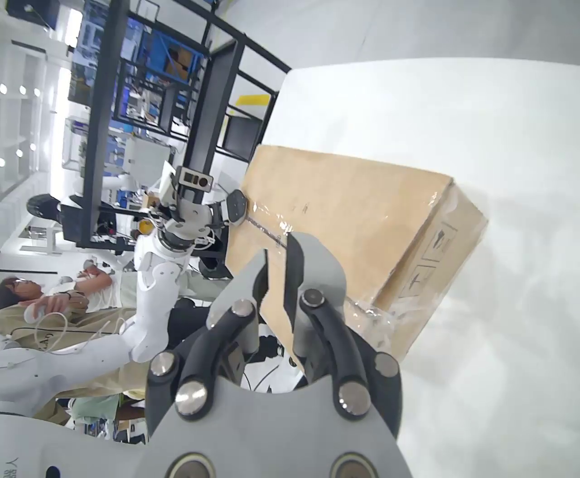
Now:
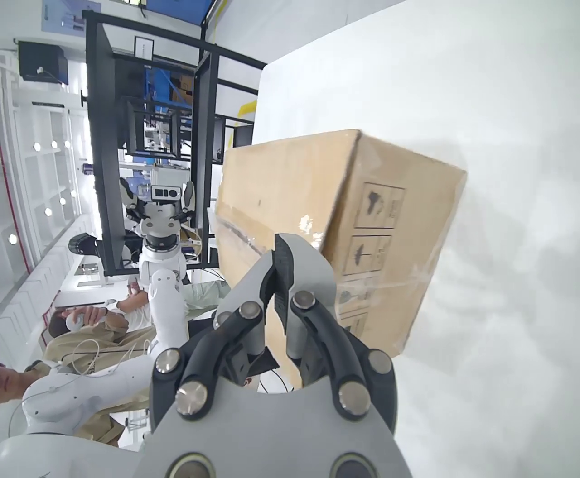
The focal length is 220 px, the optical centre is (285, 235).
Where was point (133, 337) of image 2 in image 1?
[94, 319]
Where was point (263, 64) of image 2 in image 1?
[288, 68]
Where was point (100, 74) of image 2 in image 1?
[118, 33]
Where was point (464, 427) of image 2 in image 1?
[444, 431]
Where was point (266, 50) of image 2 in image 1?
[277, 47]
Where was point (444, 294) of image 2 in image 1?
[444, 318]
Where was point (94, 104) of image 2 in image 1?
[105, 63]
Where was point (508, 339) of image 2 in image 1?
[493, 360]
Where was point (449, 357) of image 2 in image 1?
[439, 370]
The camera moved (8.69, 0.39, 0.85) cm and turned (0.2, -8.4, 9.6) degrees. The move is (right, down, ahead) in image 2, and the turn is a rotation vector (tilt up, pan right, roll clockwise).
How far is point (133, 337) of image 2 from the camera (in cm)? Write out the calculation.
Match in image 1: (94, 319)
Lens distortion: too large to triangulate
Estimated depth ≈ 92.8 cm
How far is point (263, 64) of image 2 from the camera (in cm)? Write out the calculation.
Match in image 1: (288, 68)
Lens distortion: too large to triangulate
Estimated depth ≈ 72.0 cm
